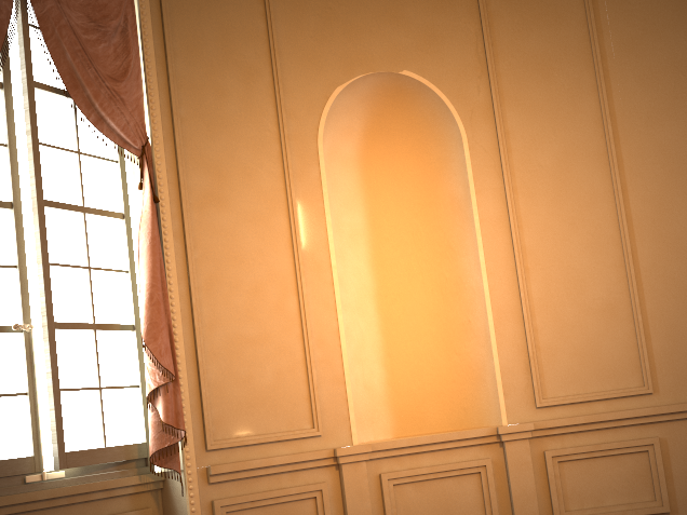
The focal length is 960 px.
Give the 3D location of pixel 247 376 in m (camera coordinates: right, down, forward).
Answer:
(-0.53, 0.66, 5.30)

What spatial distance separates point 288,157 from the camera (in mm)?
5680

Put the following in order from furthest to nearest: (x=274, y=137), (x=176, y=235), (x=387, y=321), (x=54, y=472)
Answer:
(x=387, y=321), (x=274, y=137), (x=176, y=235), (x=54, y=472)

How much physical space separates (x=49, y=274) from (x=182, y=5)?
1.79 m

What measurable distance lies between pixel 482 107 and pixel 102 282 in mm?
2572

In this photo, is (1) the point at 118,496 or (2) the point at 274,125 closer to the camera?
(1) the point at 118,496

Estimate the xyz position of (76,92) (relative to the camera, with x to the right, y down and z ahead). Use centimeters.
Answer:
(-138, -85, 507)

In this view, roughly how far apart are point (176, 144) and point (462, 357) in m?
2.21

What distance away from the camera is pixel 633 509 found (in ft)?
18.3

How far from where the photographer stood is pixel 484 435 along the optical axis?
563cm

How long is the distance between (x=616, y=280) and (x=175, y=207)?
2.67 metres

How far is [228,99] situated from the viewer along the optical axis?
561 cm

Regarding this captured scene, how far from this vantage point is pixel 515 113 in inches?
237

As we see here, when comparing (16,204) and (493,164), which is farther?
(493,164)

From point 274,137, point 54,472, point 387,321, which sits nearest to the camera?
point 54,472

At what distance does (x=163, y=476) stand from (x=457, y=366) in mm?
1986

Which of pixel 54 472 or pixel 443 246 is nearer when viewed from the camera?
pixel 54 472

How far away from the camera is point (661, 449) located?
5.61 metres

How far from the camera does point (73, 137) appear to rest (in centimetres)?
516

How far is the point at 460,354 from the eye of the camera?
19.9 ft

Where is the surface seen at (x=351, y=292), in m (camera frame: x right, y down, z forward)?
(0.05, 0.22, 6.05)

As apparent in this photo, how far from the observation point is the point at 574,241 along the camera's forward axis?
5.88 m

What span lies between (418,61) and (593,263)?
1672 millimetres
